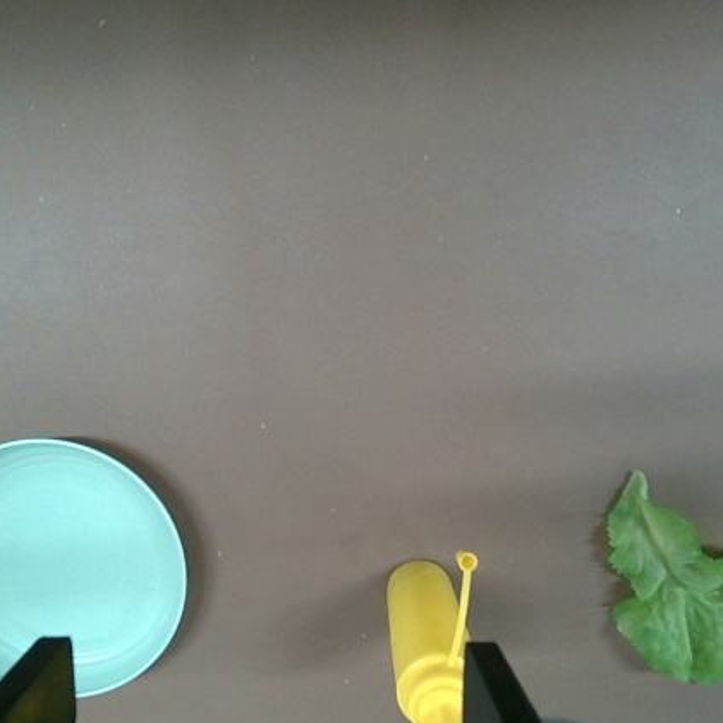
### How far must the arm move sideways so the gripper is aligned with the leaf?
0.288 meters right.

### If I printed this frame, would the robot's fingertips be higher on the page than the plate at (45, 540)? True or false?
False.

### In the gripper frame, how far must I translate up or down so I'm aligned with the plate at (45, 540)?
0.071 meters down.

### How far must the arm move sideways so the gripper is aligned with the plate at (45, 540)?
0.190 meters left.

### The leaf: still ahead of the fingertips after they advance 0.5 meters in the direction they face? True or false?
False.

